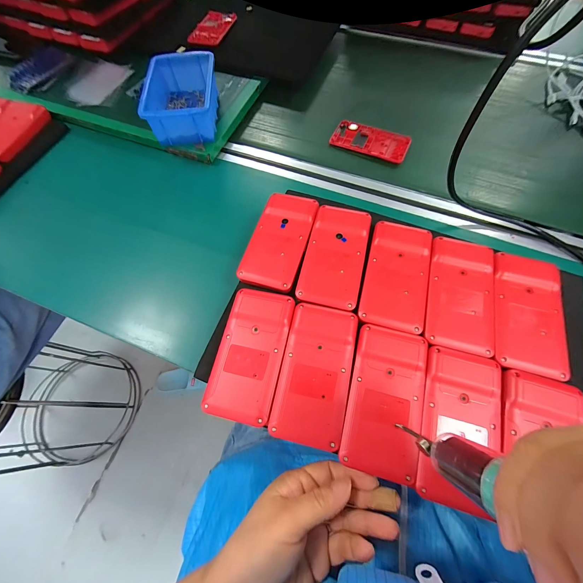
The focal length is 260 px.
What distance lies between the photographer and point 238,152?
0.427m

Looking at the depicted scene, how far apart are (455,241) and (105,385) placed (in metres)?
1.337

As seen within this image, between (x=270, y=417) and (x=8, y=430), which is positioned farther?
(x=8, y=430)

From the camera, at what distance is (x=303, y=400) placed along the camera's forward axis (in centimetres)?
22.8

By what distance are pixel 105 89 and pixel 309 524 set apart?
26.53 inches

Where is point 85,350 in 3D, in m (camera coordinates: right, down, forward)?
(-0.750, 0.216, 0.960)

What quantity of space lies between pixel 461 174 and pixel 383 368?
47.1 centimetres

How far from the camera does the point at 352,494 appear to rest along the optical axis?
0.727ft

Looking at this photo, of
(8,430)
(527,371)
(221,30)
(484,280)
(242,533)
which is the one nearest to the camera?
(242,533)

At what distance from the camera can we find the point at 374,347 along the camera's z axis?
0.243m

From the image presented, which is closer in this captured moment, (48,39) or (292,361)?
(292,361)

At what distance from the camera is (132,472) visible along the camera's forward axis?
91.8 cm

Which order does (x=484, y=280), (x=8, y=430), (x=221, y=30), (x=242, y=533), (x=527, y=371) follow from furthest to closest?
1. (x=8, y=430)
2. (x=221, y=30)
3. (x=484, y=280)
4. (x=527, y=371)
5. (x=242, y=533)

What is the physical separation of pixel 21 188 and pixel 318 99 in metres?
0.526

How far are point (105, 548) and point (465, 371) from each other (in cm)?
121.5

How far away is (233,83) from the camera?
0.468m

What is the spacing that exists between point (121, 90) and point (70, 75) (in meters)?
0.110

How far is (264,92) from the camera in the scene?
0.487 metres

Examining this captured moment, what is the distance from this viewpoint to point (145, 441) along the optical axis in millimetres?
953

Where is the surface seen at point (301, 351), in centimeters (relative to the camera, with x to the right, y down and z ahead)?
(1.0, 5.5, 24.4)

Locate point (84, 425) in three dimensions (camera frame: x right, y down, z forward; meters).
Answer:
(-0.777, 0.504, 0.993)

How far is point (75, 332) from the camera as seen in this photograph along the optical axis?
90.2 cm
